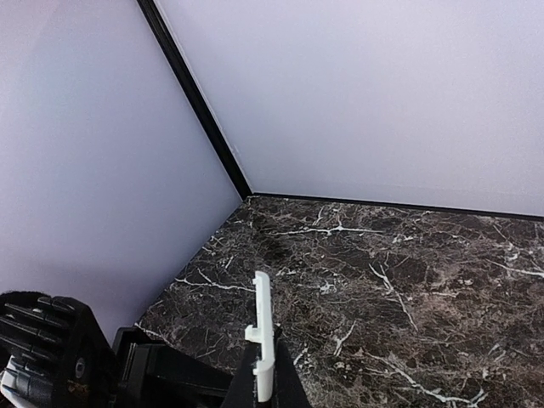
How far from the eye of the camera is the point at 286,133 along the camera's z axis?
2.340 ft

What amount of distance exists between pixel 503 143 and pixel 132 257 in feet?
2.836

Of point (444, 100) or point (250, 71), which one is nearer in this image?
point (444, 100)

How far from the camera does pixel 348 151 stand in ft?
2.090

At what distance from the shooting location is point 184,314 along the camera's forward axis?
1.997 feet

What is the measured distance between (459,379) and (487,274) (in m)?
0.192

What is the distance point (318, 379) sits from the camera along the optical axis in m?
0.388

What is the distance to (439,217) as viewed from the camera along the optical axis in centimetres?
53.4

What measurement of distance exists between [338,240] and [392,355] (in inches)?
11.28

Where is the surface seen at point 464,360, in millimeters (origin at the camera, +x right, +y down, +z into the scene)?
(287, 223, 306)

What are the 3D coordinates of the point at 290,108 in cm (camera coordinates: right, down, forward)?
(6.1, -22.5, 65.4)

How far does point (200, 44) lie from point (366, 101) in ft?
1.458

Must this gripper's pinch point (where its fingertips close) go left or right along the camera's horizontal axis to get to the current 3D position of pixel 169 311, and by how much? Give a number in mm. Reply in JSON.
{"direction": "left", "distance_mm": 224}

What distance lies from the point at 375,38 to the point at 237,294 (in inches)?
22.66

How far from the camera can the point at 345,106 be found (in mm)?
567

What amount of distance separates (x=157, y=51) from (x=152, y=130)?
23.0cm

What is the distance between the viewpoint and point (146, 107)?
2.274ft

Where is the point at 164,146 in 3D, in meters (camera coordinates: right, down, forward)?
(-0.269, -0.157, 0.747)

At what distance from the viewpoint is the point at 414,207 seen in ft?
1.932

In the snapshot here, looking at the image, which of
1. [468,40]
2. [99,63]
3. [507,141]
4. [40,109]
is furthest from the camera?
[99,63]

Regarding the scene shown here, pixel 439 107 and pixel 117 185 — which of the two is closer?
pixel 439 107

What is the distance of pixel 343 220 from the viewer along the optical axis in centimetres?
65.2

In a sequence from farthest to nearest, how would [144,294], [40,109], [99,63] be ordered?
[144,294]
[99,63]
[40,109]

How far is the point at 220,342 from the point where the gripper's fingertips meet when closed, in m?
0.479

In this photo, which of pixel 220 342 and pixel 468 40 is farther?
pixel 220 342

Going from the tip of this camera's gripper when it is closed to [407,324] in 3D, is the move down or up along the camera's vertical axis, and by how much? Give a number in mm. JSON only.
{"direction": "down", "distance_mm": 138}

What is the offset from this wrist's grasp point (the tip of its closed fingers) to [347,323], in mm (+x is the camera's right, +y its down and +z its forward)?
(139, 147, 354)
